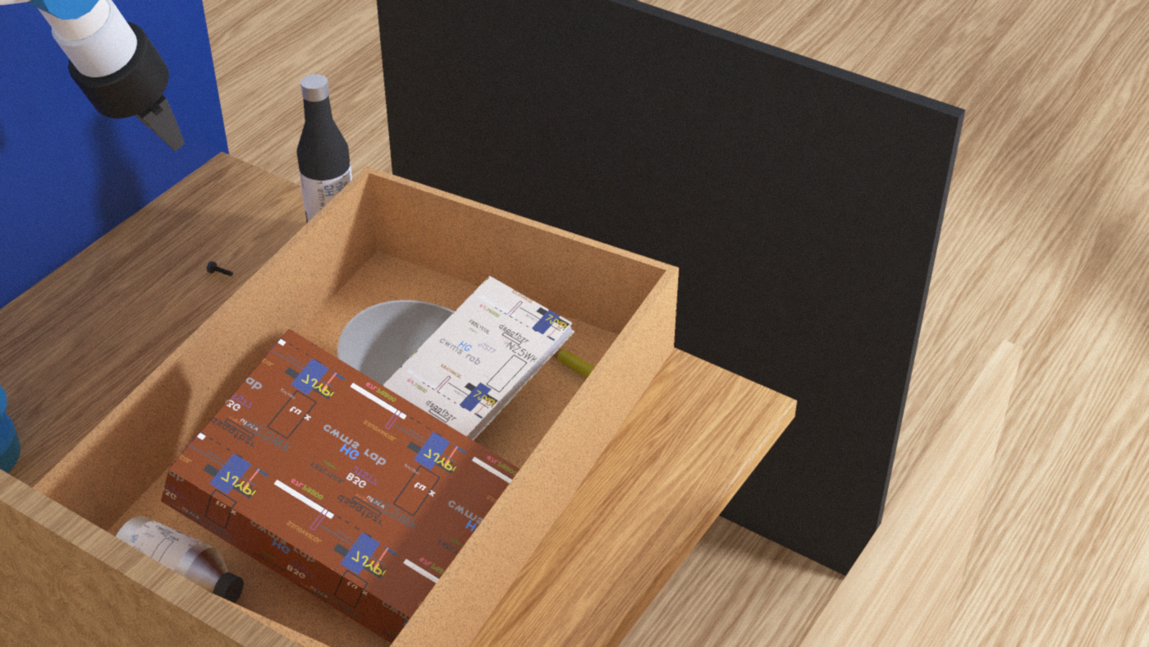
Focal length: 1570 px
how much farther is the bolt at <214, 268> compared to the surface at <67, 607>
Along the optical axis, the bolt at <214, 268> is offset behind the surface at <67, 607> by 73 centimetres.
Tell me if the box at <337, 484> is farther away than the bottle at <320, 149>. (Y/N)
N.
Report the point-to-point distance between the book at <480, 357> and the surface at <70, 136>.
The vector from the book at <480, 357> to the surface at <70, 136> has a length of 57 centimetres.
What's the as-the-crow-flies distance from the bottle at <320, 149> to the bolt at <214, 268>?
A straight line from the bottle at <320, 149> to the bolt at <214, 268> would be 20 centimetres long.
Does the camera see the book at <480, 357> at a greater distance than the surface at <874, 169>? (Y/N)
N.
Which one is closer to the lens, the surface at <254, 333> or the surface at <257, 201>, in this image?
When the surface at <254, 333> and the surface at <257, 201> are compared by distance to the camera, the closer is the surface at <254, 333>.
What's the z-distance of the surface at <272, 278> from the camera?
Judging by eye, the surface at <272, 278> is 170 centimetres from the camera.
